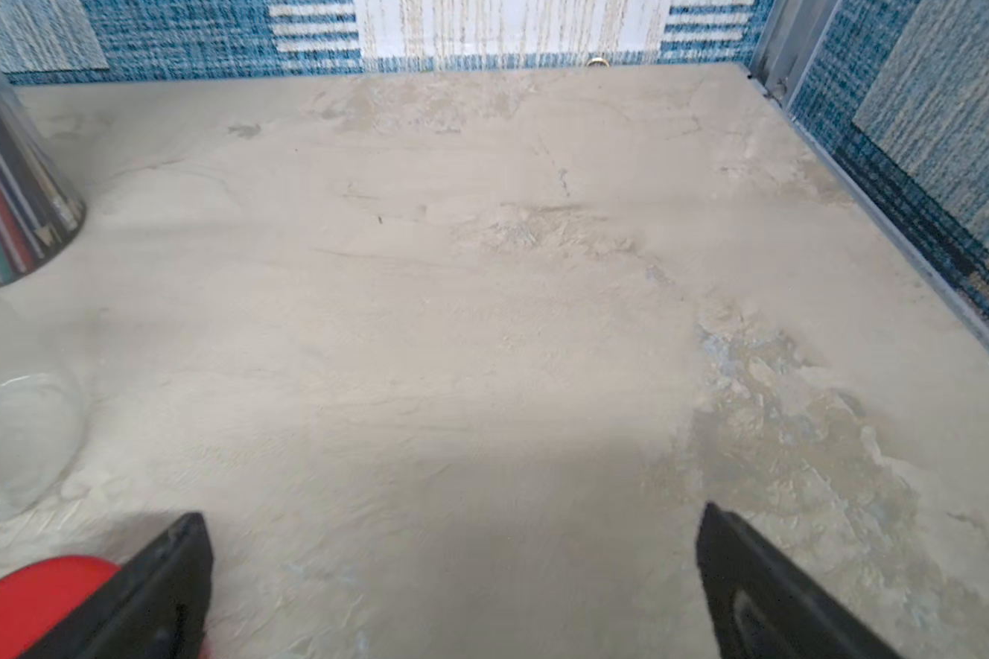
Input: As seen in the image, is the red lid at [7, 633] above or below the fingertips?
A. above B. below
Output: B
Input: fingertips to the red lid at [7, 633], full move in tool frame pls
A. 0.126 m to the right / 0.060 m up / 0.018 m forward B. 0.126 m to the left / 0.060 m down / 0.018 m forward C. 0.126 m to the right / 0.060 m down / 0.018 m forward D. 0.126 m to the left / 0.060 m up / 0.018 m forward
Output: B
